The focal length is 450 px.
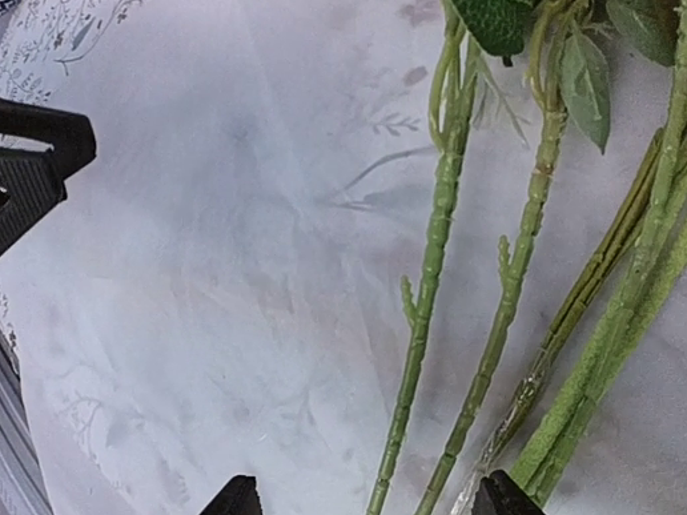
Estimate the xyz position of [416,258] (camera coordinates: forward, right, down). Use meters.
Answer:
(0.145, 0.023, 0.000)

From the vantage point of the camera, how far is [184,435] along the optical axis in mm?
188

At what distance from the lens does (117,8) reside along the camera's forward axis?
0.262 m

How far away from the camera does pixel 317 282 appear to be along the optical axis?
0.161m

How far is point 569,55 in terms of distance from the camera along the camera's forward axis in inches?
4.12

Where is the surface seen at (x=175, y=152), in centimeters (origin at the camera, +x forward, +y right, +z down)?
(20.4, -8.1, -5.0)

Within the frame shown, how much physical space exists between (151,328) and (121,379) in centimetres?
4.0

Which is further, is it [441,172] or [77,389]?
[77,389]

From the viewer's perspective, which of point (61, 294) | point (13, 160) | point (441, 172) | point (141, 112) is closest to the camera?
point (13, 160)

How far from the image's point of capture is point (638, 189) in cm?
10.3

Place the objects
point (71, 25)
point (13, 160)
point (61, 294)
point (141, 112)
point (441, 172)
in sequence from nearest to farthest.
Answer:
point (13, 160), point (441, 172), point (141, 112), point (61, 294), point (71, 25)

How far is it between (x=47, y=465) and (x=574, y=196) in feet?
1.129

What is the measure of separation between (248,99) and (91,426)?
204 mm

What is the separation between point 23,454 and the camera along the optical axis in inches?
11.06

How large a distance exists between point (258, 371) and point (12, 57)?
46.9 centimetres

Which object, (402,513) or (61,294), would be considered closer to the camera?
(402,513)

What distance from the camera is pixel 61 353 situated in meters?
0.243

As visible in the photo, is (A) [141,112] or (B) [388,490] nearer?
(B) [388,490]

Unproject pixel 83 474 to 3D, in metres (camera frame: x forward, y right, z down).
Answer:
(0.230, -0.165, 0.135)

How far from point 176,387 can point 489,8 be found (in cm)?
18.9

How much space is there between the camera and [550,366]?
0.386 feet

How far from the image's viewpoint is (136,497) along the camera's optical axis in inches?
8.08

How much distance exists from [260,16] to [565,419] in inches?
7.98
